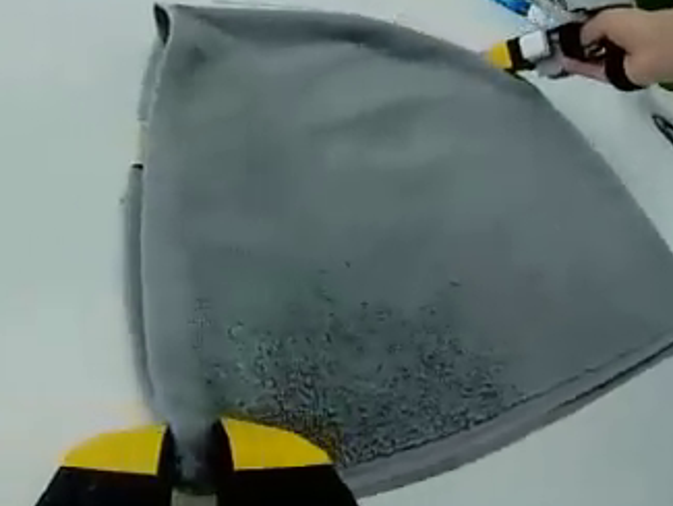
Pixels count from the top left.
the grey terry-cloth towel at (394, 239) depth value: 19 centimetres.
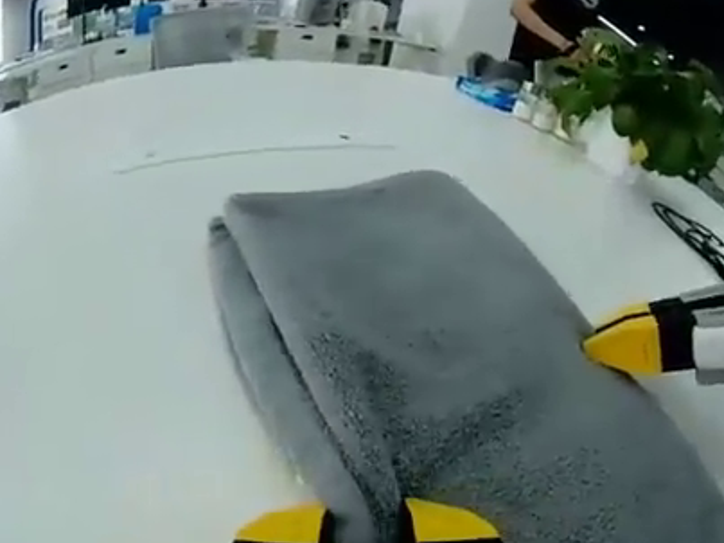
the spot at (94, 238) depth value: 21 centimetres.
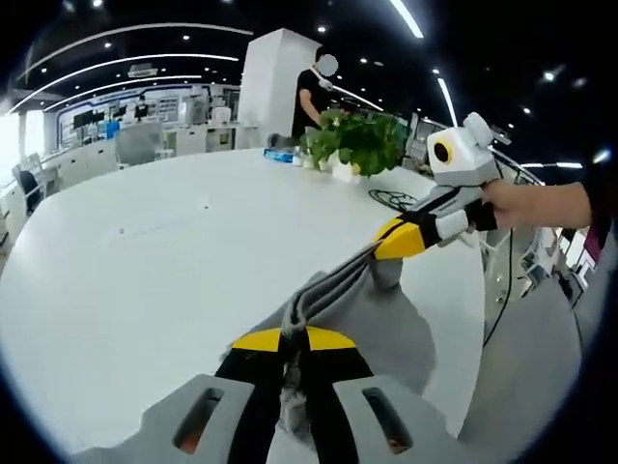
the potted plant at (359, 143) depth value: 61 centimetres.
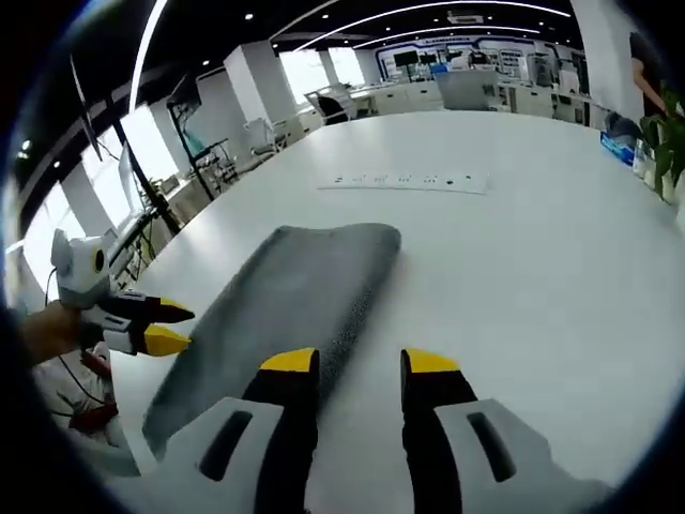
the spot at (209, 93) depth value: 306 centimetres.
